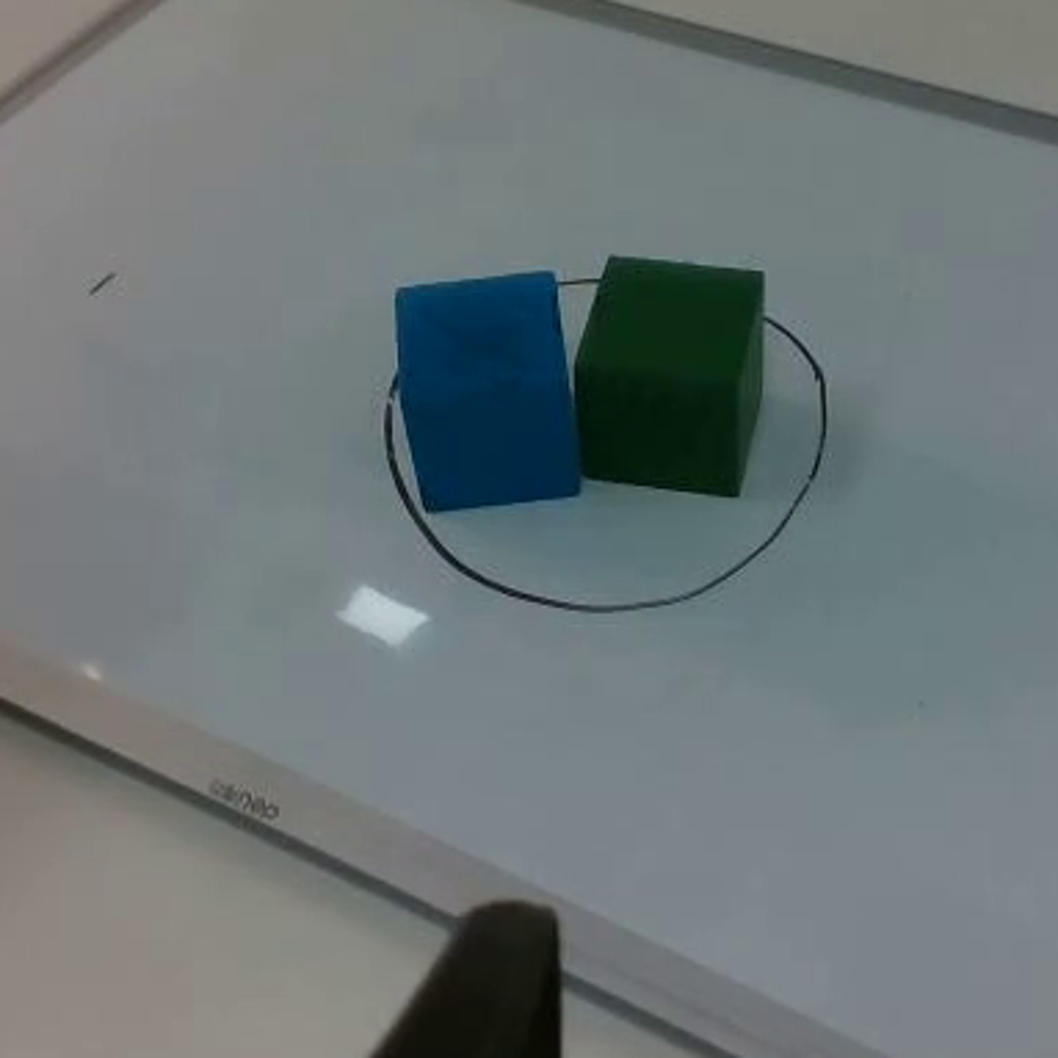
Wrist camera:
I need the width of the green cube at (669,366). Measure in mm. It's about 57 millimetres across.
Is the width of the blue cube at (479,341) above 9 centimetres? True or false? False
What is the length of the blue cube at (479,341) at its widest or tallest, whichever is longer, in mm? around 68 millimetres
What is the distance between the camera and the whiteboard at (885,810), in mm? It's 441 millimetres away.
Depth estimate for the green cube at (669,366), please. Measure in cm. About 47.9 centimetres.
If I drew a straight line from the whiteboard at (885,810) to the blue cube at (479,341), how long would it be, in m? approx 0.178 metres
